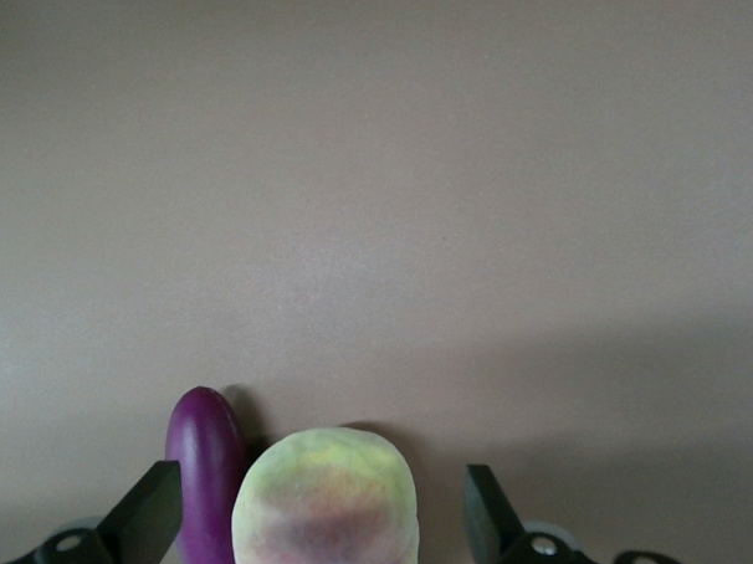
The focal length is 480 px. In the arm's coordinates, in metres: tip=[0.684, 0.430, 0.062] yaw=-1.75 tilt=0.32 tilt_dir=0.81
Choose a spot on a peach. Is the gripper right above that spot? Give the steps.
Peach: pixel (323, 521)
Where the gripper would land: (336, 465)
Gap right in the picture: about -0.002 m
Gap up in the picture: about -0.017 m
Picture right, in the arm's axes = (cos(yaw), sin(yaw)) = (cos(-1.75), sin(-1.75)) = (-0.178, -0.984)
Picture up, in the arm's axes = (-sin(yaw), cos(yaw)) = (0.984, -0.178)
Move = gap right * picture right + gap up * picture up = -0.002 * (-0.178, -0.984) + (-0.017) * (0.984, -0.178) = (-0.016, 0.005) m
New position = tip + move = (0.684, 0.430) + (-0.016, 0.005) = (0.668, 0.435) m
Length of the move = sqrt((-0.016)^2 + 0.005^2) = 0.017 m
Lined up (within 0.02 m)? 0.017 < 0.02, so yes
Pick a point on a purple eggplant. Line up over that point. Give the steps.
Purple eggplant: pixel (204, 434)
Where the gripper would land: (336, 465)
Gap right in the picture: about -0.068 m
Gap up in the picture: about 0.004 m
Picture right, in the arm's axes = (cos(yaw), sin(yaw)) = (cos(-1.75), sin(-1.75)) = (-0.178, -0.984)
Picture up, in the arm's axes = (-sin(yaw), cos(yaw)) = (0.984, -0.178)
Move = gap right * picture right + gap up * picture up = -0.068 * (-0.178, -0.984) + 0.004 * (0.984, -0.178) = (0.016, 0.066) m
New position = tip + move = (0.684, 0.430) + (0.016, 0.066) = (0.700, 0.496) m
Length of the move = sqrt(0.016^2 + 0.066^2) = 0.068 m
Already lined up (within 0.02 m)? 0.068 >= 0.02, so no
